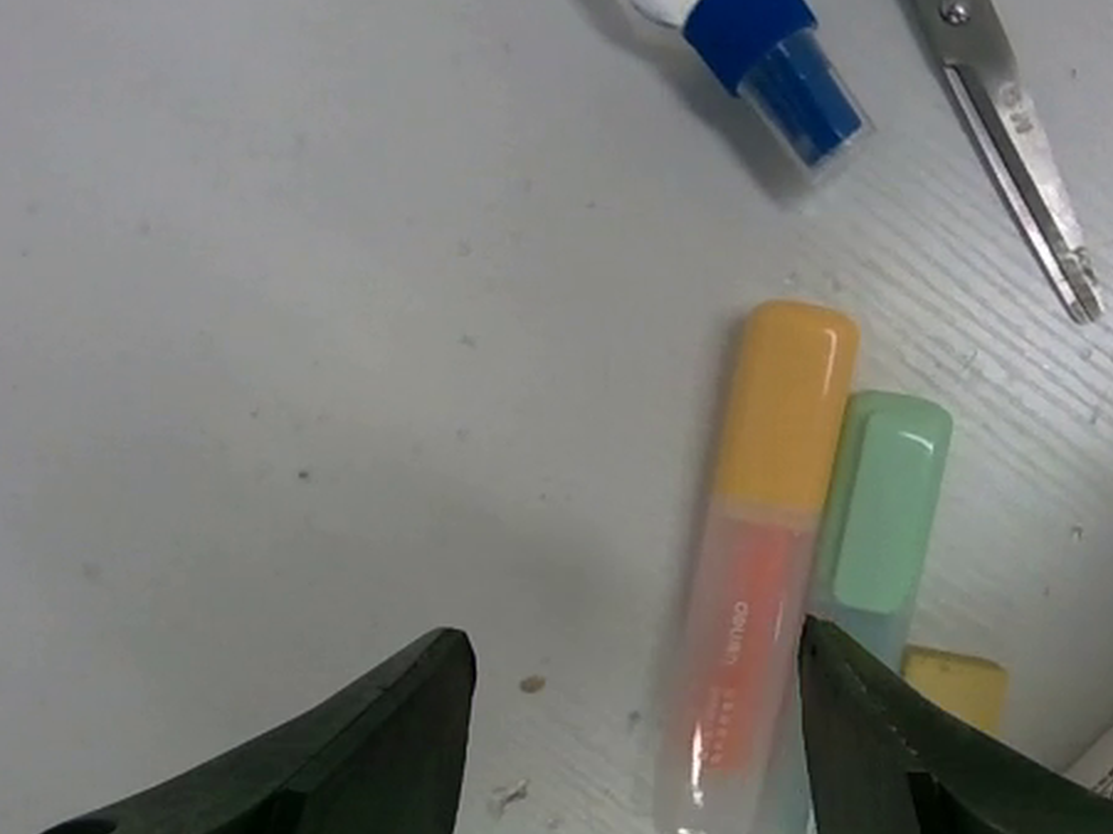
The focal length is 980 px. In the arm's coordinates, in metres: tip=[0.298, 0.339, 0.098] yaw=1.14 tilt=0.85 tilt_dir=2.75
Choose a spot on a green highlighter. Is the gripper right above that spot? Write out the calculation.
Green highlighter: pixel (874, 531)
Spot straight below the gripper: (661, 599)
Error right in the image ≈ 0.045 m
Error up in the image ≈ 0.015 m
Image right, in the arm's axes = (cos(yaw), sin(yaw)) = (cos(1.14), sin(1.14)) = (0.418, 0.909)
Image up, in the arm's axes = (-sin(yaw), cos(yaw)) = (-0.909, 0.418)
Move = error right × image right + error up × image up = 0.045 × (0.418, 0.909) + 0.015 × (-0.909, 0.418) = (0.005, 0.047) m
Goal = tip + move = (0.298, 0.339) + (0.005, 0.047) = (0.303, 0.386) m
Distance to move = √(0.005² + 0.047²) = 0.047 m
Lined up (within 0.02 m)? 0.047 ≥ 0.02, so no
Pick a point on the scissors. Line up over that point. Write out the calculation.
Scissors: pixel (951, 6)
Spot straight below the gripper: (661, 599)
Error right in the image ≈ 0.064 m
Error up in the image ≈ 0.125 m
Image right, in the arm's axes = (cos(yaw), sin(yaw)) = (cos(1.14), sin(1.14)) = (0.418, 0.909)
Image up, in the arm's axes = (-sin(yaw), cos(yaw)) = (-0.909, 0.418)
Move = error right × image right + error up × image up = 0.064 × (0.418, 0.909) + 0.125 × (-0.909, 0.418) = (-0.087, 0.110) m
Goal = tip + move = (0.298, 0.339) + (-0.087, 0.110) = (0.211, 0.449) m
Distance to move = √((-0.087)² + 0.110²) = 0.140 m
Lined up before the move (within 0.02 m)? 0.140 ≥ 0.02, so no
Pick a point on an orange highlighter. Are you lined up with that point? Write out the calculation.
Orange highlighter: pixel (798, 346)
Spot straight below the gripper: (661, 599)
Error right in the image ≈ 0.029 m
Error up in the image ≈ 0.053 m
Image right, in the arm's axes = (cos(yaw), sin(yaw)) = (cos(1.14), sin(1.14)) = (0.418, 0.909)
Image up, in the arm's axes = (-sin(yaw), cos(yaw)) = (-0.909, 0.418)
Move = error right × image right + error up × image up = 0.029 × (0.418, 0.909) + 0.053 × (-0.909, 0.418) = (-0.036, 0.049) m
Goal = tip + move = (0.298, 0.339) + (-0.036, 0.049) = (0.262, 0.388) m
Distance to move = √((-0.036)² + 0.049²) = 0.061 m
Lined up (within 0.02 m)? 0.061 ≥ 0.02, so no
